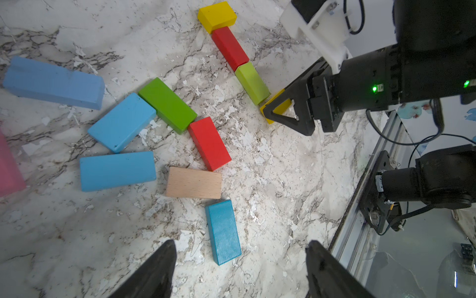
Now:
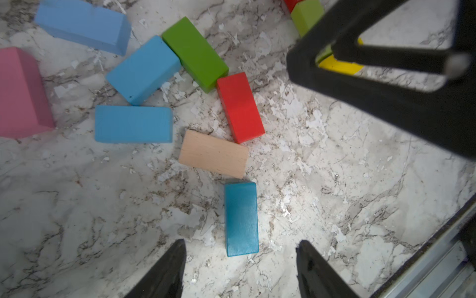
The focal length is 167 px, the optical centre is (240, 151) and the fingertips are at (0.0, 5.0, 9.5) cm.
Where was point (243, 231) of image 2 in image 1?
[227, 241]
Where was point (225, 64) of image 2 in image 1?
[193, 111]
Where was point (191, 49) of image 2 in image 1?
[165, 102]
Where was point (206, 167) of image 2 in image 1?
[191, 195]
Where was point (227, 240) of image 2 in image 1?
[215, 252]
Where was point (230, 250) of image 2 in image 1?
[220, 259]
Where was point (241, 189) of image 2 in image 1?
[220, 207]
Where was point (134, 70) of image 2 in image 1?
[116, 123]
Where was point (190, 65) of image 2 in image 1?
[165, 114]
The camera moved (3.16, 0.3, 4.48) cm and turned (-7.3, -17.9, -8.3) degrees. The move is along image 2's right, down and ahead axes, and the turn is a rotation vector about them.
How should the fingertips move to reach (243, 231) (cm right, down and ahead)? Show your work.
Same point in image 1: (227, 241)
Lens distortion: small
With the camera's turn undone = (227, 241) rotated by (7.3, 17.9, 8.3) degrees = (268, 217)
Parallax in x = 268 - 243 = 25 px
Pixels from centre = 268 - 240 = 28 px
Depth = (focal length × move right - pixels from centre × move ahead) / parallax = (167 × 3.16 - 28 × 4.48) / 25 = (527.72 - 125.44) / 25 = 402.28 / 25 = 16.1 cm
Right of the camera ≈ 0.3 cm
Down from the camera ≈ 7.2 cm
From the fingertips = (right, down, depth) - fingertips = (0.3, 7.2, 16.1) - (0.0, 5.0, 9.5) = (0.3, 2.2, 6.6) cm
Between the fingers? no
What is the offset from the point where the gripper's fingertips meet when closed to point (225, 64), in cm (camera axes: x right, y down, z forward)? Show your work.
Same point in image 1: (193, 111)
Lens distortion: small
With the camera's turn undone = (193, 111) rotated by (7.3, 17.9, 8.3) degrees = (253, 87)
Parallax in x = 253 - 225 = 28 px
Pixels from centre = 253 - 240 = 13 px
Depth = (focal length × move right - pixels from centre × move ahead) / parallax = (167 × 3.16 - 13 × 4.48) / 28 = (527.72 - 58.24) / 28 = 469.48 / 28 = 16.8 cm
Right of the camera ≈ -1.5 cm
Down from the camera ≈ -8.2 cm
From the fingertips = (right, down, depth) - fingertips = (-1.5, -8.2, 16.8) - (0.0, 5.0, 9.5) = (-1.5, -13.2, 7.3) cm
Between the fingers? no
